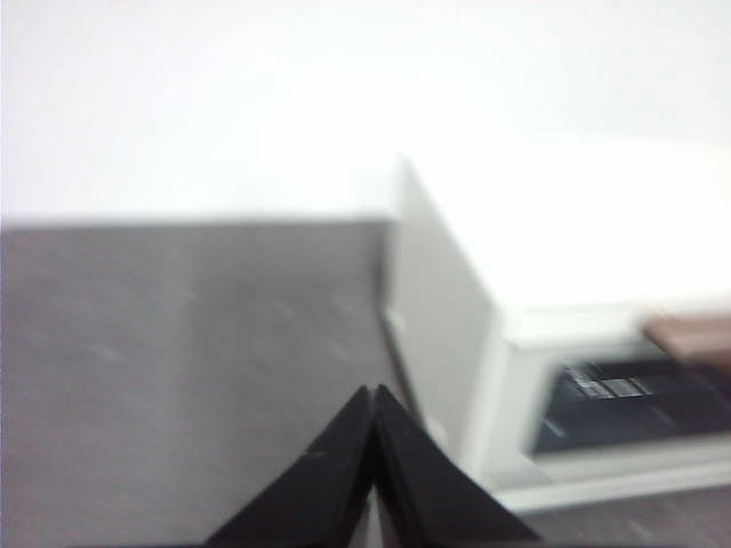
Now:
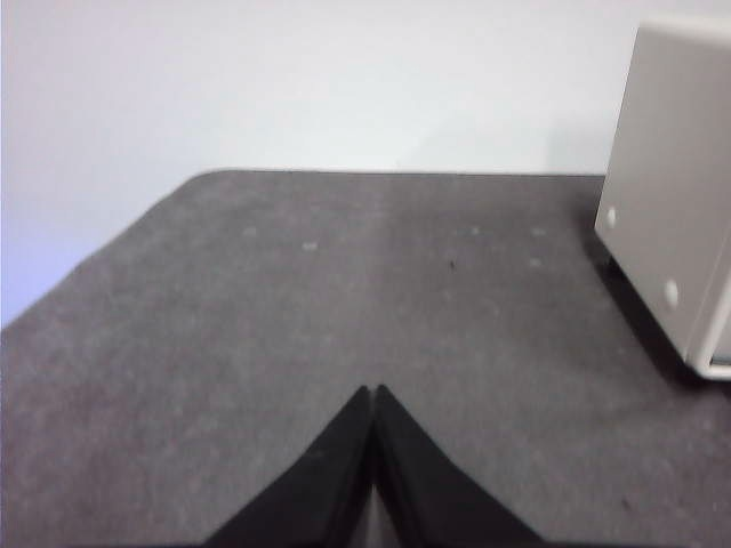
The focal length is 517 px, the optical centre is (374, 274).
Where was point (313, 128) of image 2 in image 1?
[99, 185]
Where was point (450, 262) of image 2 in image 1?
[254, 357]
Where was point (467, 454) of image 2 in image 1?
out of view
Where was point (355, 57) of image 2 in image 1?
[138, 113]
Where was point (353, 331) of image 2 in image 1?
[147, 479]
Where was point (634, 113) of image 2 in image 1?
[404, 234]
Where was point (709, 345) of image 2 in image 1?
hidden
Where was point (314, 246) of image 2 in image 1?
[106, 351]
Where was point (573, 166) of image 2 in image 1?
[378, 209]
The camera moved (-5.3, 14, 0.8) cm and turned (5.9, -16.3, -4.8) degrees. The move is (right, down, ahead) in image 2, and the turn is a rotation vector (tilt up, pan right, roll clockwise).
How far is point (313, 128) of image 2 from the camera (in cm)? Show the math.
In image 1: (99, 185)
Lens distortion: small
With the camera's turn undone = (99, 185) rotated by (-5.9, 16.3, 4.8) degrees = (274, 231)
Parallax in y = 231 - 128 = 103 px
Pixels from centre = 231 - 274 = -43 px
Depth = (focal length * move down - pixels from centre * move ahead) / parallax = (517 * 14 - (-43) * 0.8) / 103 = (7238 - (-34.4)) / 103 = 7272.4 / 103 = 70.6 cm
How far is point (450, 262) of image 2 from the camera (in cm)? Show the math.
In image 1: (254, 357)
Lens distortion: small
With the camera's turn undone = (254, 357) rotated by (-5.9, 16.3, 4.8) degrees = (394, 406)
Parallax in y = 406 - 262 = 144 px
Pixels from centre = 406 - 274 = 132 px
Depth = (focal length * move down - pixels from centre * move ahead) / parallax = (517 * 14 - 132 * 0.8) / 144 = (7238 - 105.6) / 144 = 7132.4 / 144 = 49.5 cm
